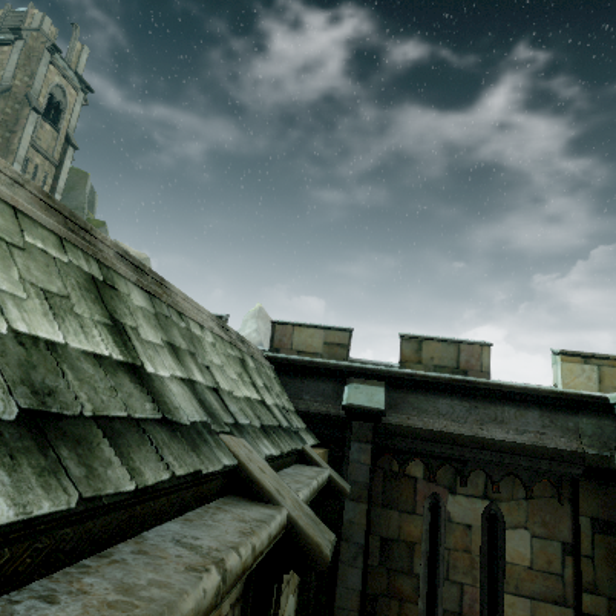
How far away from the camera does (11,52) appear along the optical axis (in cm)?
2820

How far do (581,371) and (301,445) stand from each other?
897cm

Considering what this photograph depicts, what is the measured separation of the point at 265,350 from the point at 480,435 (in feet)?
21.1

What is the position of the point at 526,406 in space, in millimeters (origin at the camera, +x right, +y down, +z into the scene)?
(3903, 1754, 9593)

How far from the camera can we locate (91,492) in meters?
1.73

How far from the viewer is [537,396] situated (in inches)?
374

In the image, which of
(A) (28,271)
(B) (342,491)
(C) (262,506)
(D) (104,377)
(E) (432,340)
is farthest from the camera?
(E) (432,340)

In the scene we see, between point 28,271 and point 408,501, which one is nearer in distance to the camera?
point 28,271

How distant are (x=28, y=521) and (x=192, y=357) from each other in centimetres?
319

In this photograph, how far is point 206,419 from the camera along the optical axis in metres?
3.71

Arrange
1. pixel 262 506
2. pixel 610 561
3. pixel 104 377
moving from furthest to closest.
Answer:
pixel 610 561, pixel 262 506, pixel 104 377

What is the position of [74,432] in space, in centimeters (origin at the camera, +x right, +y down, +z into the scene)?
(-93, 49, 190)

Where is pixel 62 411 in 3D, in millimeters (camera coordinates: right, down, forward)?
(-999, 415, 1922)

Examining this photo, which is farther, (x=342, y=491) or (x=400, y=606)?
(x=400, y=606)

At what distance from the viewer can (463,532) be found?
935 centimetres

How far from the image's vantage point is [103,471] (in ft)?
6.23

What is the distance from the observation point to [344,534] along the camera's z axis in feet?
29.9

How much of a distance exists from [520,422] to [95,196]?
121 ft

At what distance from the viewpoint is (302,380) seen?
10.1 metres

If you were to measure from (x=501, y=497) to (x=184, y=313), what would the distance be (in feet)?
23.4

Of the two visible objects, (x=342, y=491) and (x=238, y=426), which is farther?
(x=342, y=491)

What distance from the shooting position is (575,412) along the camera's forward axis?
31.1ft

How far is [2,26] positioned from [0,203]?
126 feet
